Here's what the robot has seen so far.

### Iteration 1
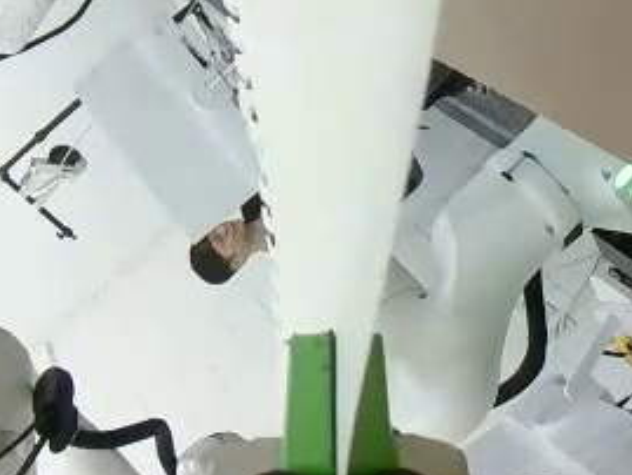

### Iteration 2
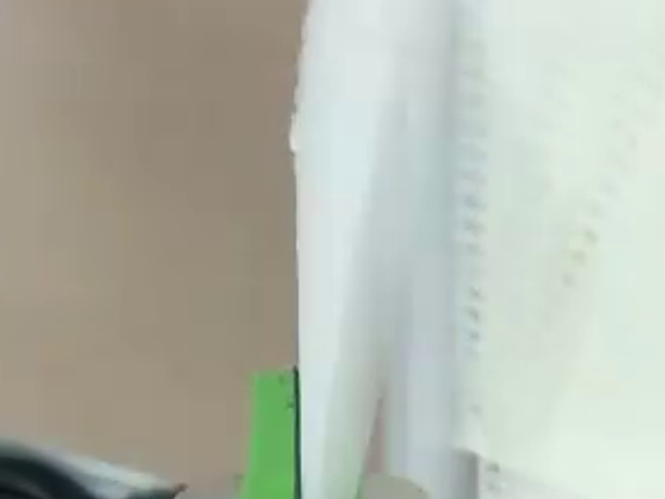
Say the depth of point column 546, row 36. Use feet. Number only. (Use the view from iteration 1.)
1.7

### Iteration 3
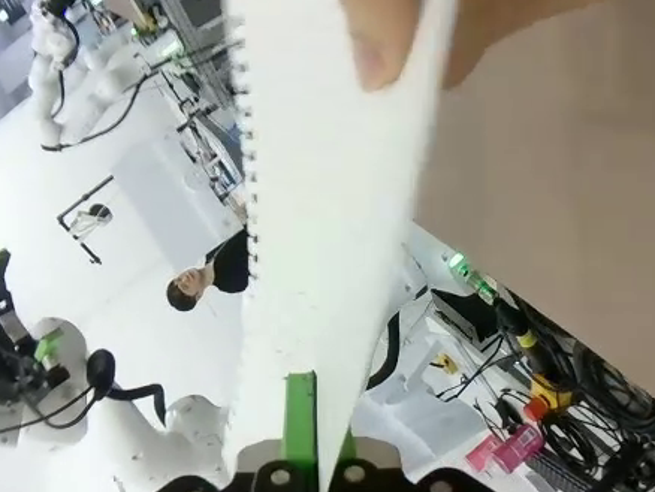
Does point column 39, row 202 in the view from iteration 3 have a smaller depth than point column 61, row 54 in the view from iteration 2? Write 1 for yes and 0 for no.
0

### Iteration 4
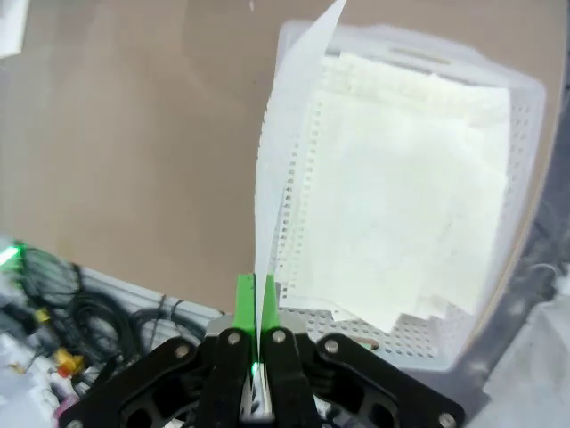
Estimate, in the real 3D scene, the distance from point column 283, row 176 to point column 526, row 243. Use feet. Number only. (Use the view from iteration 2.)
0.3
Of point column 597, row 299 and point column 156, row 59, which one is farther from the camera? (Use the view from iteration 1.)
point column 156, row 59
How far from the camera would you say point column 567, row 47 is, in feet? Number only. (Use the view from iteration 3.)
0.9
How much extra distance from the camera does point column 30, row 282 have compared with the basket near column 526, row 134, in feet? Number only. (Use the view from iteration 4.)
1.4
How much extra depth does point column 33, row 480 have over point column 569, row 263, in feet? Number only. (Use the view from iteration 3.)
8.7
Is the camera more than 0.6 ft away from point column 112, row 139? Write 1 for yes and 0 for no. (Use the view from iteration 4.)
1
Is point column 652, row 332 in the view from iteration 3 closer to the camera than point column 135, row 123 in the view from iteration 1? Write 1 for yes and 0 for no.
1
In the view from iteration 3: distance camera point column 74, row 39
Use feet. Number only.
6.2
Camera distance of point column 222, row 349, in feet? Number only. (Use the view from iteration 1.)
10.0
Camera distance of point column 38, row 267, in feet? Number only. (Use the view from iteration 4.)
2.1
